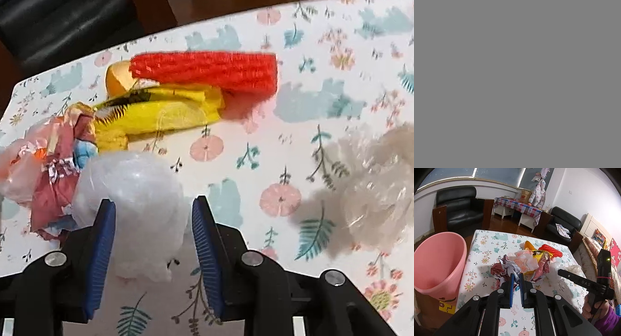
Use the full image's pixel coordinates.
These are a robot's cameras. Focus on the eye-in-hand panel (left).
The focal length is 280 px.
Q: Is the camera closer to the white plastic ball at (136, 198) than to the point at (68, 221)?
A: Yes
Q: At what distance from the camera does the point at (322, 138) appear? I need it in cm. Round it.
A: 16cm
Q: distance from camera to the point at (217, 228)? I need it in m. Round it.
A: 0.10m
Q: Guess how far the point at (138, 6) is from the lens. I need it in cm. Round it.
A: 105cm
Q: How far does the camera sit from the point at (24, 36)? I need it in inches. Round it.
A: 40in
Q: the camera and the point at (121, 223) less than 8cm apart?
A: No
